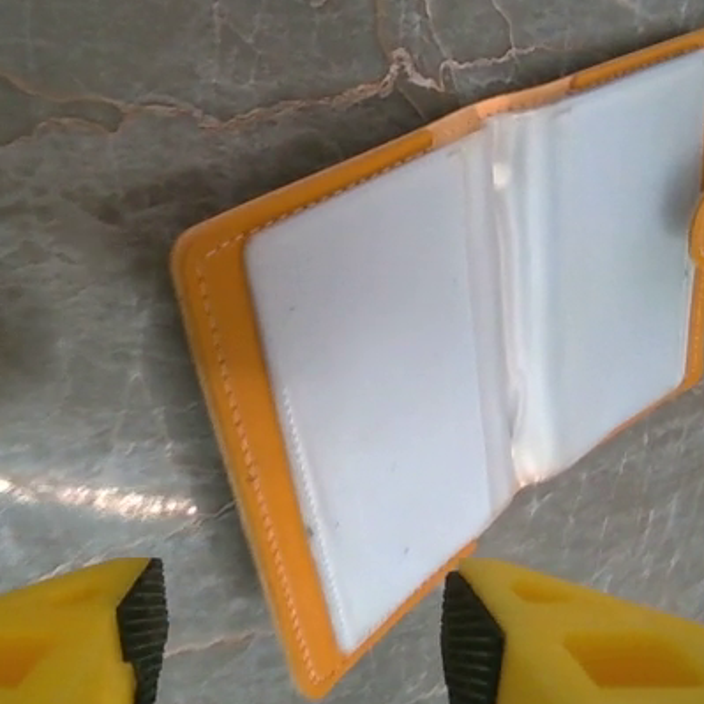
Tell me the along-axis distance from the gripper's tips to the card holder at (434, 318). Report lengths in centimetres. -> Around 6.0 centimetres to go.
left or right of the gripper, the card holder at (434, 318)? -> Should be right.
